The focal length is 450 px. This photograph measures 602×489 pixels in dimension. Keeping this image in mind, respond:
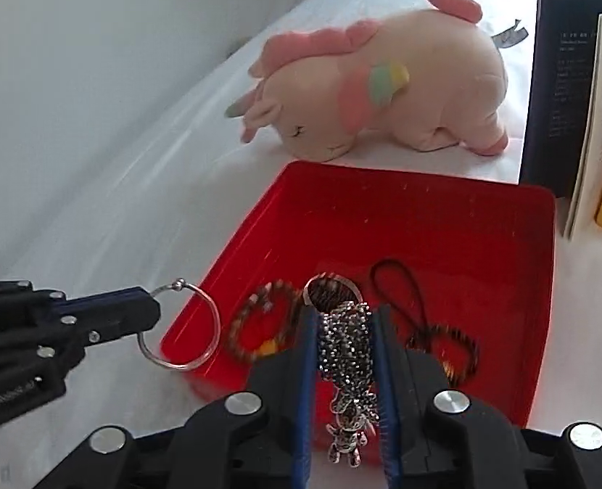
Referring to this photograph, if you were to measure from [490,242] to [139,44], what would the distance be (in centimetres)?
126.8

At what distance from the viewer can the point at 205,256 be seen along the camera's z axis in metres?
0.46

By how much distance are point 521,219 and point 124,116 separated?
1255 mm

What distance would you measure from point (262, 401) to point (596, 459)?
62mm

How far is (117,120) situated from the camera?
1.26 metres

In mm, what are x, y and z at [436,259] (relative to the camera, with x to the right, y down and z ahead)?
(119, 14, 382)

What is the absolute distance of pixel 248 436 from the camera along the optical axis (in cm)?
7.8

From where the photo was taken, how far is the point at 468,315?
1.097 ft

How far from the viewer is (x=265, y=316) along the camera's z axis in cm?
38.4

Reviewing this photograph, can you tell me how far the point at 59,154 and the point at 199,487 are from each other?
1.28 metres

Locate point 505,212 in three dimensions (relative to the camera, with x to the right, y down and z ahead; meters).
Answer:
(0.174, -0.025, 0.350)

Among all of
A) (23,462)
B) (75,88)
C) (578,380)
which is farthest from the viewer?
(75,88)

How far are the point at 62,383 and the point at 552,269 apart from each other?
0.28 m

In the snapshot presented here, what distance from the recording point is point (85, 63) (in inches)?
43.15

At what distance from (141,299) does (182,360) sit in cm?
14.2

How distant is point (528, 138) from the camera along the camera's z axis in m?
0.34

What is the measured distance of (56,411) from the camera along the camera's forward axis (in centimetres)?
36.0

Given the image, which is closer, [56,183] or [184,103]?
[184,103]

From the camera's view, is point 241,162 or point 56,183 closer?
point 241,162

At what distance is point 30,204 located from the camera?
1.07 meters

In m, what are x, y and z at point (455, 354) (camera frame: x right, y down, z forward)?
(0.114, 0.085, 0.315)

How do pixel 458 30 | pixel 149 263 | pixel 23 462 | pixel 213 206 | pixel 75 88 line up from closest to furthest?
pixel 23 462
pixel 458 30
pixel 149 263
pixel 213 206
pixel 75 88

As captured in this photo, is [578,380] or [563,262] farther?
[563,262]
